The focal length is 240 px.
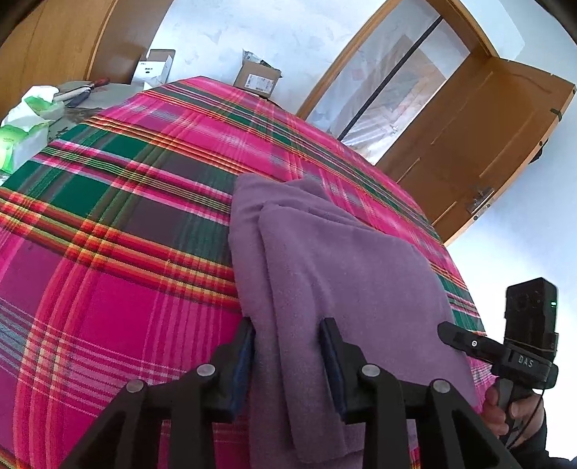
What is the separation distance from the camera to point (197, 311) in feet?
0.386

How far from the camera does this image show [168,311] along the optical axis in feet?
0.355

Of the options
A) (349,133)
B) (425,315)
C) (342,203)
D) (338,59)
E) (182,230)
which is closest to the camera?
(182,230)

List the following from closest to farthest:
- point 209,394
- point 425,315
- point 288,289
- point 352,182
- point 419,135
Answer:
point 209,394, point 288,289, point 425,315, point 352,182, point 419,135

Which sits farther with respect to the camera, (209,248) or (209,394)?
(209,248)

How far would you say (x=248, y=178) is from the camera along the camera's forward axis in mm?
211

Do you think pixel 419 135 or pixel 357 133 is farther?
pixel 357 133

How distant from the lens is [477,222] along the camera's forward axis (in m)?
1.114

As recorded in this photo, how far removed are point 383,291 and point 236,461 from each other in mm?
145

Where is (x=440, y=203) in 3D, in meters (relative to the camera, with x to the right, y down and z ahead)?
(0.822, -0.189, 1.113)

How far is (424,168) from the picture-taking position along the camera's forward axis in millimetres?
1323

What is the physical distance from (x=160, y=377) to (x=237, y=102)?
0.486m

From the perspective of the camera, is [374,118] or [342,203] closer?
[342,203]

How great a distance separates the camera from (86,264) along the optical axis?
9.6cm

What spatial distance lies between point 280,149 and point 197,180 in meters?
0.180

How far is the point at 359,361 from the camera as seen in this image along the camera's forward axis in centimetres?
7.8

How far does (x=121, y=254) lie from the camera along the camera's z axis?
0.113m

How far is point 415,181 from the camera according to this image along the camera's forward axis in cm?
136.5

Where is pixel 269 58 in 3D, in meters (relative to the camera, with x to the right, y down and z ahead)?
(-0.100, -0.942, 1.025)

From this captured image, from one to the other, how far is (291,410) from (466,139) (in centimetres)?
155.4

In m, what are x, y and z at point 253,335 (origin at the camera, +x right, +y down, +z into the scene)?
(-0.017, 0.047, 0.105)

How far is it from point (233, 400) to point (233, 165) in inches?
8.79

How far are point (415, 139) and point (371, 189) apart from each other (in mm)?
1422
